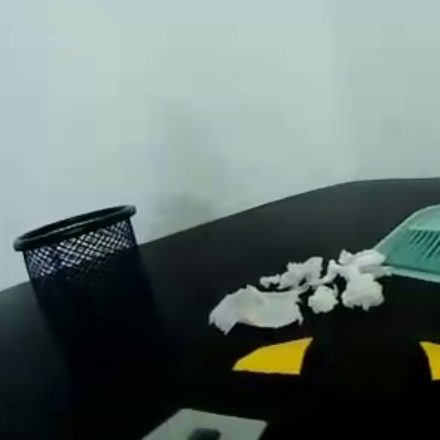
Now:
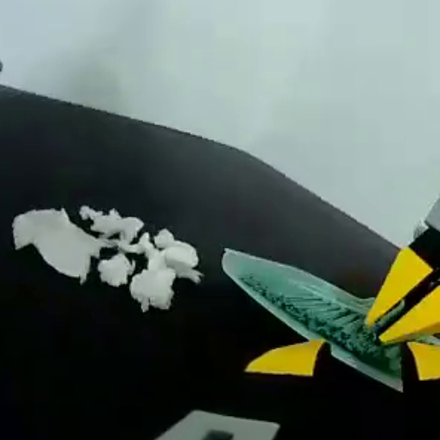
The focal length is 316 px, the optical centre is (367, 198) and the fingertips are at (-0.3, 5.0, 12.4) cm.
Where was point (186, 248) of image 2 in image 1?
[369, 253]
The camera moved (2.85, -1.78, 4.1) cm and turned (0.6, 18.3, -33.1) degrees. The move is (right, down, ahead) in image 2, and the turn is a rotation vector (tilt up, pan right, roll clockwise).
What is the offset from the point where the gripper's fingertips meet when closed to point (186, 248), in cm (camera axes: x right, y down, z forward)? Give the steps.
Match in image 1: (369, 253)
Lens distortion: too large to triangulate
Estimated depth: about 19.1 cm
Right of the camera: about -12.5 cm
Down from the camera: about 3.5 cm
From the fingertips = (right, down, depth) - fingertips = (-12.5, 3.5, 19.1) - (-0.3, 5.0, 12.4) = (-12.2, -1.5, 6.7) cm
Between the fingers? no
